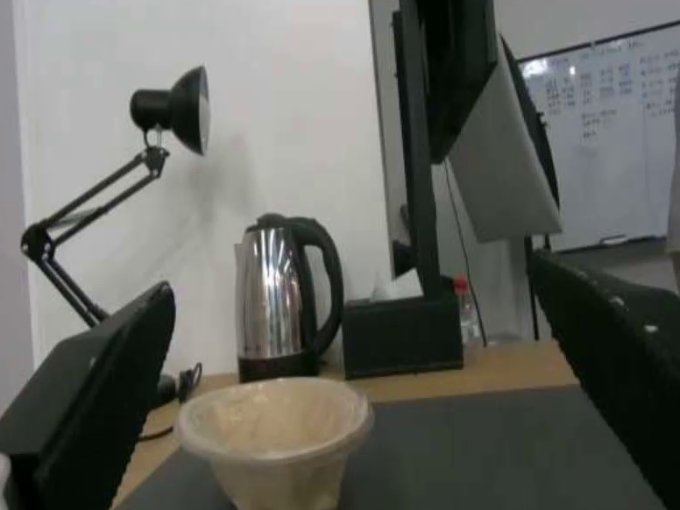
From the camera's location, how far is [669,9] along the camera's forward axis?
251.3 centimetres

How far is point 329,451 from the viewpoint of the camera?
27.8cm

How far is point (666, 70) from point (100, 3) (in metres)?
2.824

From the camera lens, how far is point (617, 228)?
8.290ft

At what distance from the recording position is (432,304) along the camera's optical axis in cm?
74.0

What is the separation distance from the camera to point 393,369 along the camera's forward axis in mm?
745

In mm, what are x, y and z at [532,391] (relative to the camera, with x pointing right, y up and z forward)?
(256, -136, 588)

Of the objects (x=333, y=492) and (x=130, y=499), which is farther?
(x=130, y=499)

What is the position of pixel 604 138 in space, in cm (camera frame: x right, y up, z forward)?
(150.1, 50.2, 250.2)

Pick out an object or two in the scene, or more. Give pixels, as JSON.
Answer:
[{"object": "bowl", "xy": [276, 450]}]

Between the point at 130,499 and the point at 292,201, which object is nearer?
the point at 130,499

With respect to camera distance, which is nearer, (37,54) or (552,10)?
(37,54)

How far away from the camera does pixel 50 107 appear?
97.5 centimetres

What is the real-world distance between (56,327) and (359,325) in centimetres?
75.2

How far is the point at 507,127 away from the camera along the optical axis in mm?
1711

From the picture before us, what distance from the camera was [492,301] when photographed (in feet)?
9.709

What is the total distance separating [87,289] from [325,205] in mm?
587

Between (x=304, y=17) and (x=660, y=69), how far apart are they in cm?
244.9
